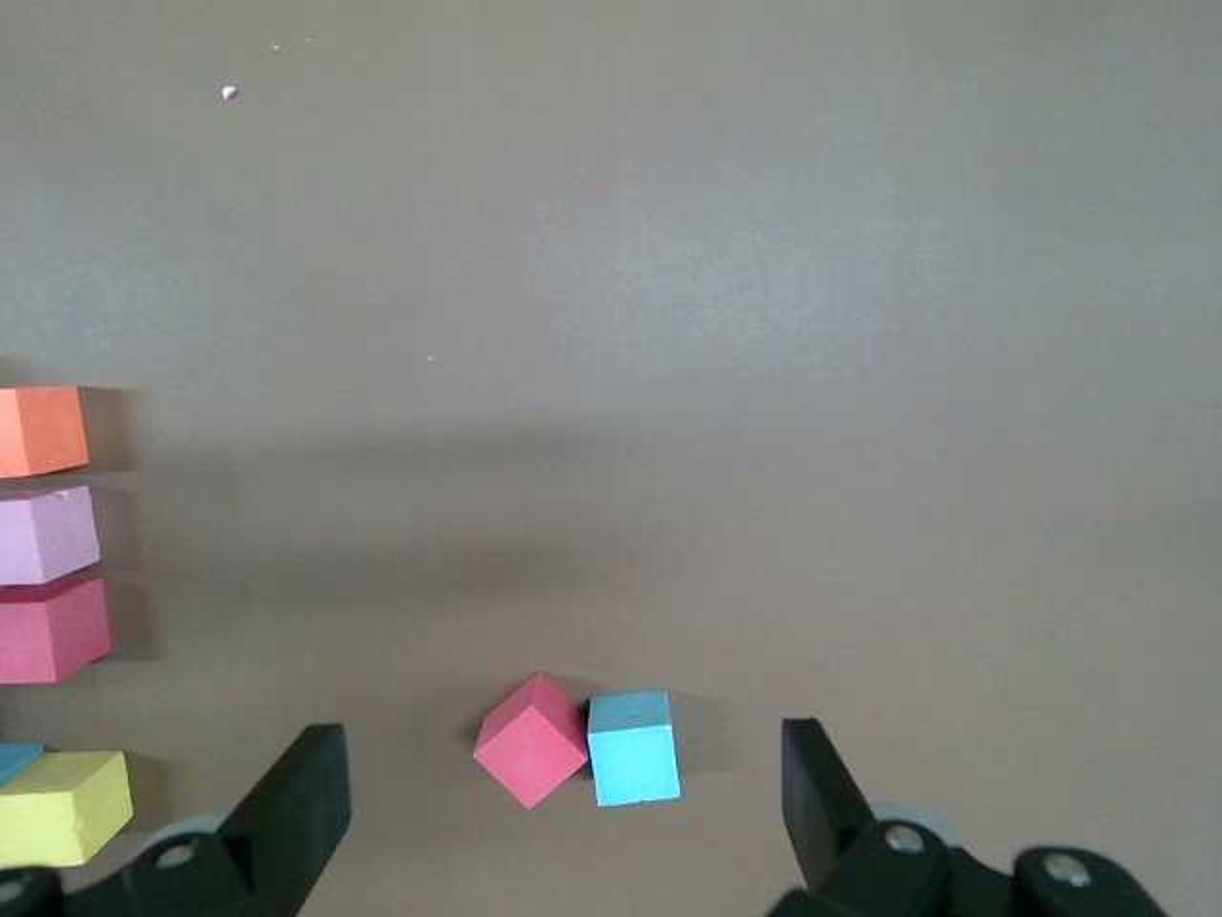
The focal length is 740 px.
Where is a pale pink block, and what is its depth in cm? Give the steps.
Location: (48, 533)
Opposite edges: (44, 490), (50, 580)
Size in the image = sqrt((50 - 44)**2 + (580 - 490)**2) = 90 px
Real size ~ 6.3 cm
Distance from the camera = focal length * real size / size in the image = 740 * 6.3 / 90 = 51.8 cm
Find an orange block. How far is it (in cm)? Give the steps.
Location: (41, 419)
Opposite edges: (39, 389), (45, 472)
Size in the image = sqrt((45 - 39)**2 + (472 - 389)**2) = 83 px
Real size ~ 5.8 cm
Distance from the camera = focal length * real size / size in the image = 740 * 5.8 / 83 = 51.7 cm
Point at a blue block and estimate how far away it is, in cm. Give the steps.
Location: (634, 759)
Opposite edges: (625, 694), (639, 801)
Size in the image = sqrt((639 - 625)**2 + (801 - 694)**2) = 108 px
Real size ~ 7.7 cm
Distance from the camera = focal length * real size / size in the image = 740 * 7.7 / 108 = 52.8 cm
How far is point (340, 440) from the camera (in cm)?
55.3
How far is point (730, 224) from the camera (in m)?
0.531
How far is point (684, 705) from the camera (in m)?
0.588
